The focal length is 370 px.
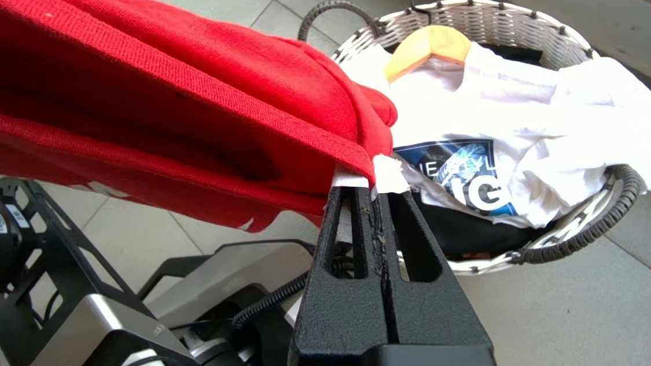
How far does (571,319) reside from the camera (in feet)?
2.149

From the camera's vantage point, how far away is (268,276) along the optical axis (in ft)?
1.945

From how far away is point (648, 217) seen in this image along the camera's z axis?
645mm

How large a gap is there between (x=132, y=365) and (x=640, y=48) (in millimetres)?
829

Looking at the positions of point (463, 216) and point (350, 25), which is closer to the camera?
point (463, 216)

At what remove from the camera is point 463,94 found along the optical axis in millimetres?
483

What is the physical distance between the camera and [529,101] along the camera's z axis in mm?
431

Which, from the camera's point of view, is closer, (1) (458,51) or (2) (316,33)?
(1) (458,51)

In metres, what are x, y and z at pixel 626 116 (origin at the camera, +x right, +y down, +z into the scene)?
(0.306, -0.068, 0.368)

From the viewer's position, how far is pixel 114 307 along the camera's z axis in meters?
0.418

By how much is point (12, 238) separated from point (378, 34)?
53.3 cm

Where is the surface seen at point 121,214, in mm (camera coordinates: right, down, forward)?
(-569, 87, 1055)

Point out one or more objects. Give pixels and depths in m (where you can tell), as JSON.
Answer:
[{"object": "laundry basket", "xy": [541, 34], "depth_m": 0.455}, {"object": "white shirt", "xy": [541, 115], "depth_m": 0.412}, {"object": "wooden hanger", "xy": [426, 48]}]

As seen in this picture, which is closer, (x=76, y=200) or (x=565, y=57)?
(x=565, y=57)

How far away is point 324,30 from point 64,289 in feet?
2.522

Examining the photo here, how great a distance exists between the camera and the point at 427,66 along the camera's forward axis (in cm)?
49.6

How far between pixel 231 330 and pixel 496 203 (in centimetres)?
43.9

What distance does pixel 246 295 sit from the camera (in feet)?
1.972
